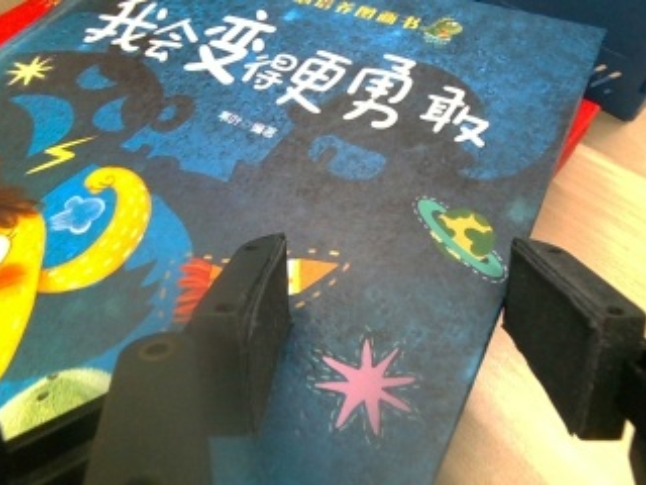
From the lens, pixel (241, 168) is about 0.13 meters away.
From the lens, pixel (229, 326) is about 0.07 meters away.
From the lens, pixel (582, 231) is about 0.16 meters away.
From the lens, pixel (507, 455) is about 0.13 meters away.
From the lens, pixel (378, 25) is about 0.18 meters away.
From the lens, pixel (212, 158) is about 0.14 meters away.
